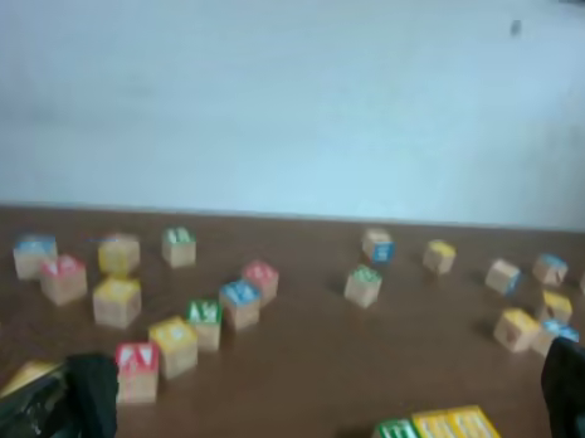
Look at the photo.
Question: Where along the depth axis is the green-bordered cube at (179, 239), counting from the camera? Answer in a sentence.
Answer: The camera sees the green-bordered cube at (179, 239) at a depth of 0.477 meters.

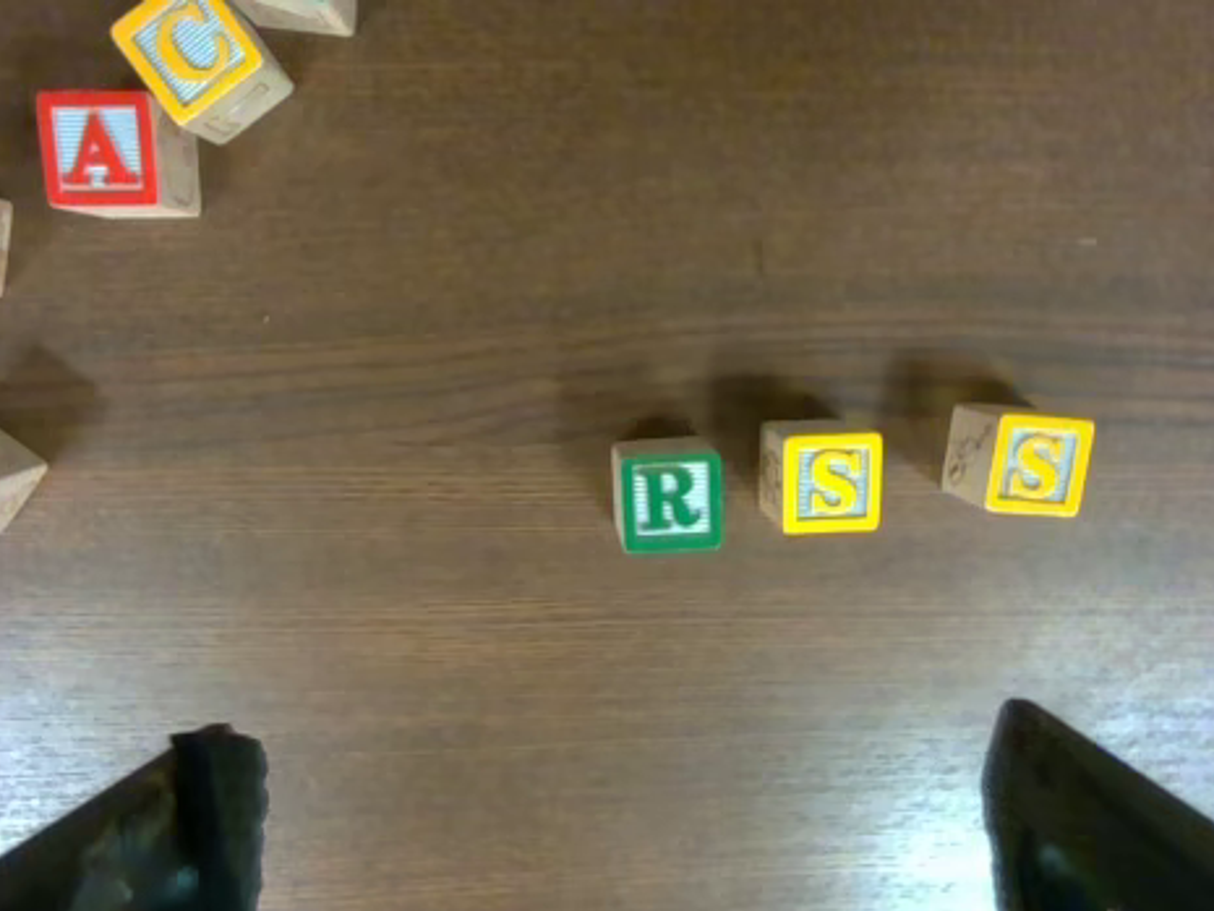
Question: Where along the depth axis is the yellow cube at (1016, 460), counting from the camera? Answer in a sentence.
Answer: The camera sees the yellow cube at (1016, 460) at a depth of 0.258 meters.

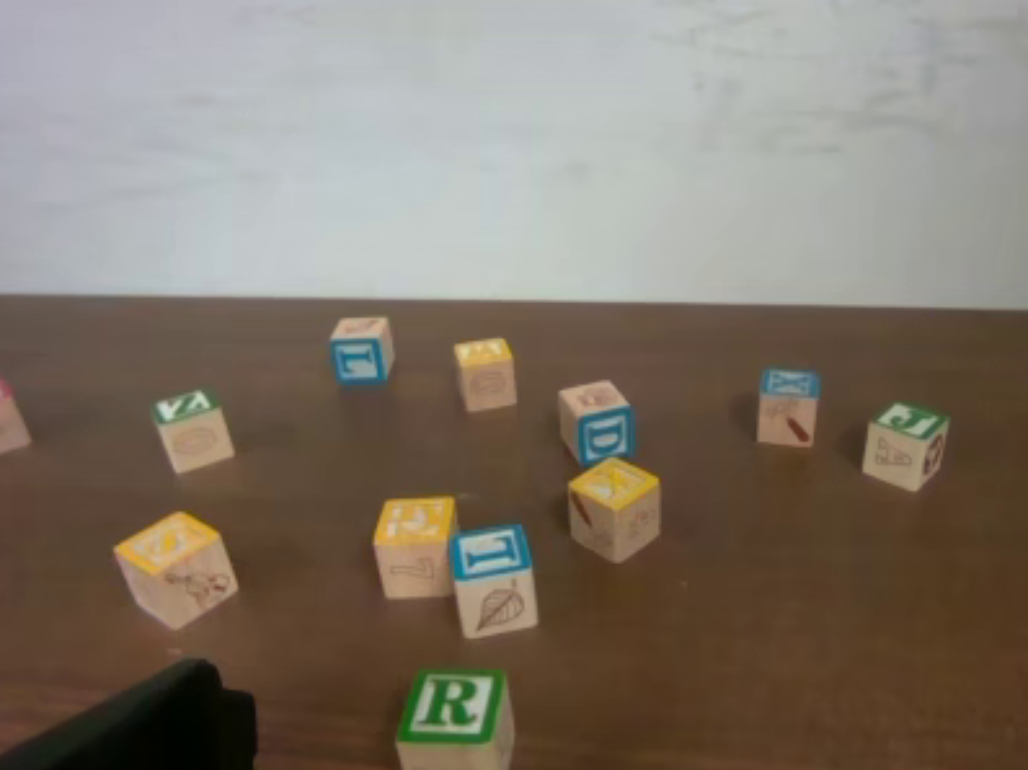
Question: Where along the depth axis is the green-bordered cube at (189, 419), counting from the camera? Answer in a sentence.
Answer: The camera sees the green-bordered cube at (189, 419) at a depth of 0.434 meters.

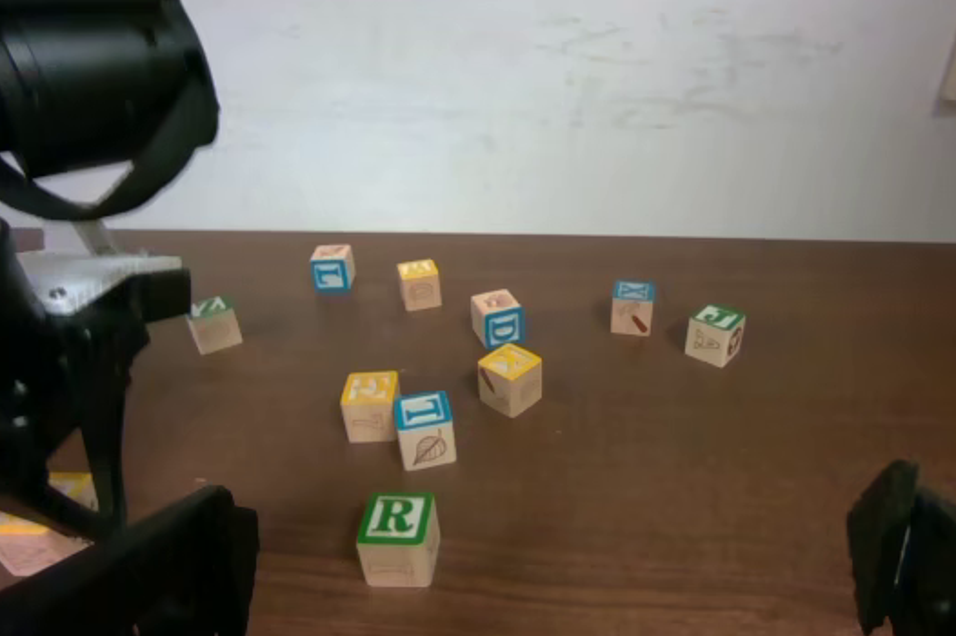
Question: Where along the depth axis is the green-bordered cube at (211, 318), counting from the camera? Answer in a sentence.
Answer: The camera sees the green-bordered cube at (211, 318) at a depth of 0.434 meters.

